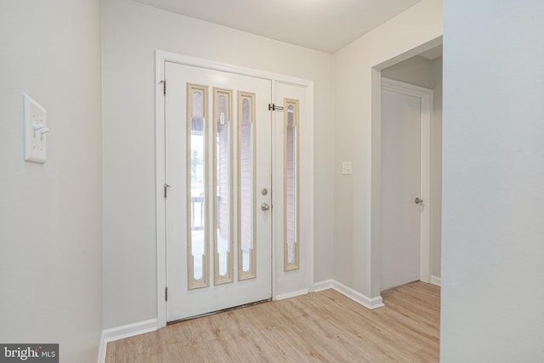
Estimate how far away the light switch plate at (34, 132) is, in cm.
60.0
